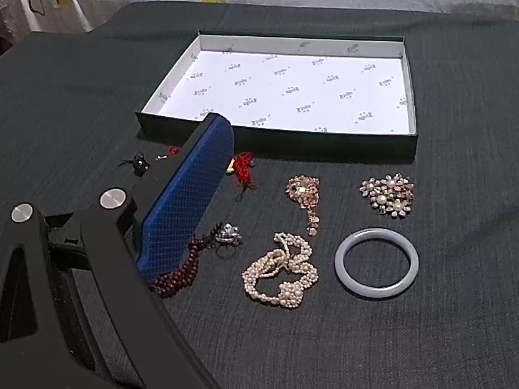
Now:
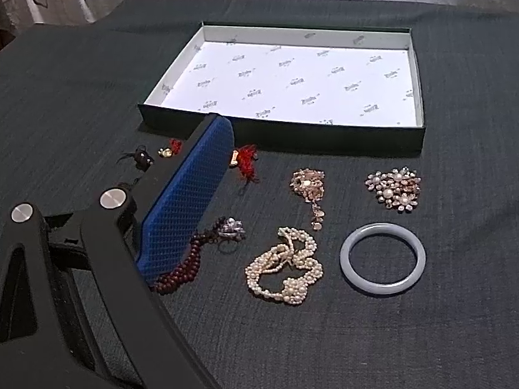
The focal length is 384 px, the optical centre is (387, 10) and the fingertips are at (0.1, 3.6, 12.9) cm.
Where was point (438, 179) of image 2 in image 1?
[431, 185]
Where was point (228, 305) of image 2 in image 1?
[226, 309]
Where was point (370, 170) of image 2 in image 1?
[364, 177]
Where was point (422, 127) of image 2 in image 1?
[415, 134]
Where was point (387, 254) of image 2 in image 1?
[382, 258]
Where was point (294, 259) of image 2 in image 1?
[290, 264]
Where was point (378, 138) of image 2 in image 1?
[372, 145]
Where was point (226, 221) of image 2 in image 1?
[223, 227]
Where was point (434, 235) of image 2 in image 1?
[427, 239]
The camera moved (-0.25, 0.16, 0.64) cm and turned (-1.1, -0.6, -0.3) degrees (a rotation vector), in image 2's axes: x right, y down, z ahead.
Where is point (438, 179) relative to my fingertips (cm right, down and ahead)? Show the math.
In image 1: (431, 185)
Lens distortion: too large to triangulate
Depth by eye ≈ 35.2 cm
Right of the camera ≈ 5.0 cm
Down from the camera ≈ 16.8 cm
Offset = (right, down, depth) − fingertips = (5.0, 16.8, 35.2) − (0.1, 3.6, 12.9) = (4.9, 13.2, 22.3) cm
Between the fingers? no
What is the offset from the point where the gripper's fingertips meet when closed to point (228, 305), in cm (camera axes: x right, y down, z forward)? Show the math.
In image 1: (226, 309)
Lens distortion: too large to triangulate
Depth by eye ≈ 21.0 cm
Right of the camera ≈ -12.3 cm
Down from the camera ≈ 22.7 cm
Offset = (right, down, depth) − fingertips = (-12.3, 22.7, 21.0) − (0.1, 3.6, 12.9) = (-12.4, 19.1, 8.1) cm
Between the fingers? no
